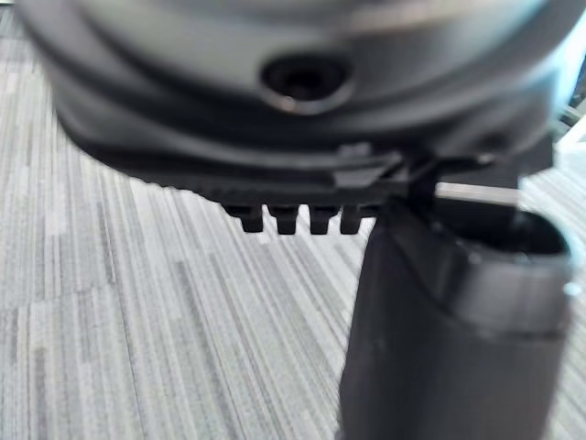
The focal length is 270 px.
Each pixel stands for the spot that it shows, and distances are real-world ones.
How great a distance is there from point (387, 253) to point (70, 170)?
3.073ft

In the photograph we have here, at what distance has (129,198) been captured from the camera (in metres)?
0.709

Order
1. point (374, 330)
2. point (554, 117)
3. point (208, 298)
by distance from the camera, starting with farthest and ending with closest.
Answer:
point (208, 298) > point (374, 330) > point (554, 117)

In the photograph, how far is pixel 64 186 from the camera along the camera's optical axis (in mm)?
680

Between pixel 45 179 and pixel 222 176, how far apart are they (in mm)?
900

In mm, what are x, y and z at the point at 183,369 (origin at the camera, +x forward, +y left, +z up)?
(485, 214, -233)

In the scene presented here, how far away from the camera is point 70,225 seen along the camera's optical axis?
0.617 m

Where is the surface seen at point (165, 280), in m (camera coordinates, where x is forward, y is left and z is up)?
(0.587, 0.300, -0.092)

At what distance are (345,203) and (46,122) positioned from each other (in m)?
1.149

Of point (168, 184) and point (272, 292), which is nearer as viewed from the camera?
point (168, 184)

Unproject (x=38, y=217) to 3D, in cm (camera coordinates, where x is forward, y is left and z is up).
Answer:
(60.8, 59.8, 4.7)

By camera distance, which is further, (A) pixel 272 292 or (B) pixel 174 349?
(A) pixel 272 292

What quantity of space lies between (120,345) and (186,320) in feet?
0.366

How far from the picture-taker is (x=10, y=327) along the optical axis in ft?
1.510

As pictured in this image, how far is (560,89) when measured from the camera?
41 mm

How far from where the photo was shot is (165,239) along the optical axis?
2.151 feet

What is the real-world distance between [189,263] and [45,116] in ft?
2.390

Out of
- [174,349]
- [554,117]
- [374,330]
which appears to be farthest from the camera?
[174,349]

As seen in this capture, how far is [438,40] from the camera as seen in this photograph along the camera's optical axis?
0.130ft

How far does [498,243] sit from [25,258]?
0.777 meters

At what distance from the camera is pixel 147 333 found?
50.9cm

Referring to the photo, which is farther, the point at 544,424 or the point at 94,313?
the point at 94,313

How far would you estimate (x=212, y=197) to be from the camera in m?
0.073
